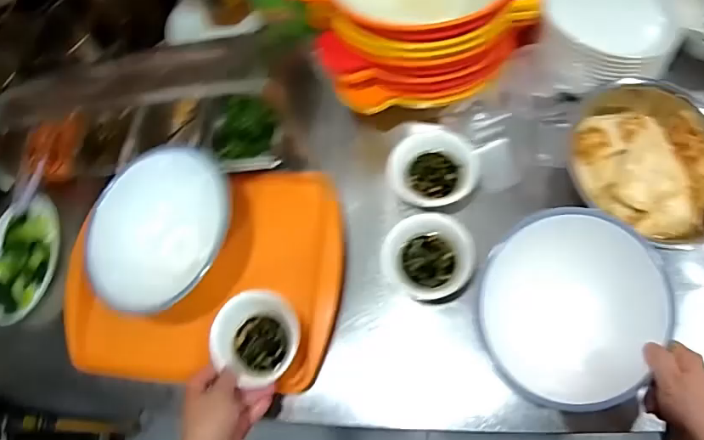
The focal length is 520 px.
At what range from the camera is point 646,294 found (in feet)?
1.448

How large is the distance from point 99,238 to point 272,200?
0.221m

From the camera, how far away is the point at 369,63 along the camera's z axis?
532 mm

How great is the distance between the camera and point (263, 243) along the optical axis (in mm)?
622

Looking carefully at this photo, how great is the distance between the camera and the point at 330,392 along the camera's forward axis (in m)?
1.893

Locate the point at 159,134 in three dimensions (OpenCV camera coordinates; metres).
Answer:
(-0.277, -0.128, 0.705)

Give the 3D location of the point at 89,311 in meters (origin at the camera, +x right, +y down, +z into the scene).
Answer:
(-0.359, 0.104, 0.634)

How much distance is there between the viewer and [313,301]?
0.572 metres

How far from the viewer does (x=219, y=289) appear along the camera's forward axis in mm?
632

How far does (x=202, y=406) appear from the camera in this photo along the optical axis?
18.27 inches

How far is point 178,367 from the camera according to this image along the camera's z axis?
2.114 feet

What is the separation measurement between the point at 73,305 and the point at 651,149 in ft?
2.421

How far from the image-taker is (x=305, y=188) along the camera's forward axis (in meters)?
0.622

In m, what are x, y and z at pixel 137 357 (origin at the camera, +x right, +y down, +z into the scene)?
(-0.298, 0.168, 0.650)
